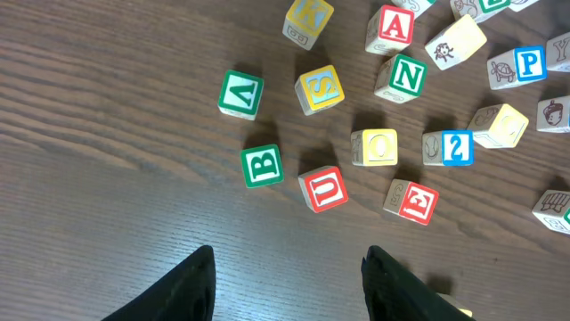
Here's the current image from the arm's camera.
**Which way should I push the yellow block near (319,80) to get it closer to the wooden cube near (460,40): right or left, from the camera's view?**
Right.

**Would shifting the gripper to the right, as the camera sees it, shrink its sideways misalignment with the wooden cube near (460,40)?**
Yes.

